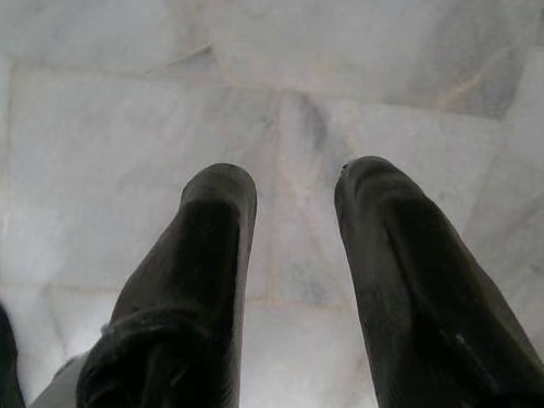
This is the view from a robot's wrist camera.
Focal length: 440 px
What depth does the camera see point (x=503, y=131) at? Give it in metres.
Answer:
0.692 m, roughly.
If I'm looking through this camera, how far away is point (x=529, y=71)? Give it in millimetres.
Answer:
About 702 mm.
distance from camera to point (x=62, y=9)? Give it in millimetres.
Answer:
636 mm or so.
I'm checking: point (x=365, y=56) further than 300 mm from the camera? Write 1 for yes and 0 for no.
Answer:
1
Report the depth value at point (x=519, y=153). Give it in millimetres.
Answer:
The camera is 695 mm from point (x=519, y=153).
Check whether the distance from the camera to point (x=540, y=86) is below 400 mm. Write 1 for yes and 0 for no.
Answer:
0
